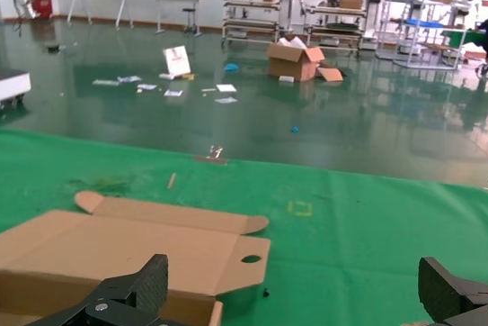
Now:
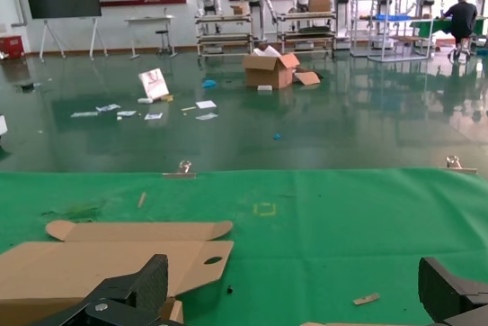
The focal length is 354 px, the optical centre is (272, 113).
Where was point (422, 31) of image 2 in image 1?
[453, 41]
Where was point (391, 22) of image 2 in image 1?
[421, 28]
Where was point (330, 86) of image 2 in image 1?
[350, 84]
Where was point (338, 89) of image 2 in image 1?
[358, 89]
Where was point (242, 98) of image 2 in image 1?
[262, 86]
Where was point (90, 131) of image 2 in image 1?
[109, 100]
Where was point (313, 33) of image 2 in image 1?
[340, 30]
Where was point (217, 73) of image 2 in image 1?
[239, 58]
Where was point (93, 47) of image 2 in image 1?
[120, 17]
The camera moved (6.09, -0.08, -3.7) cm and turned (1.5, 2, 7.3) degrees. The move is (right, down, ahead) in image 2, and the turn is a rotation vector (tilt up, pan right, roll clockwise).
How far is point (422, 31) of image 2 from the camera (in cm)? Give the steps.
In image 1: (453, 41)
Lens distortion: small
Corrected for the turn = (453, 41) rotated by (-1.5, -2, -7.3) degrees = (427, 31)
Parallax in x = 427 - 422 = 5 px, too small to triangulate
Depth ≈ 618.8 cm
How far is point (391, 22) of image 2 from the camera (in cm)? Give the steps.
In image 1: (421, 28)
Lens distortion: small
Corrected for the turn = (421, 28) rotated by (-1.5, -2, -7.3) degrees = (395, 22)
Parallax in x = 395 - 391 = 4 px, too small to triangulate
Depth ≈ 661.5 cm
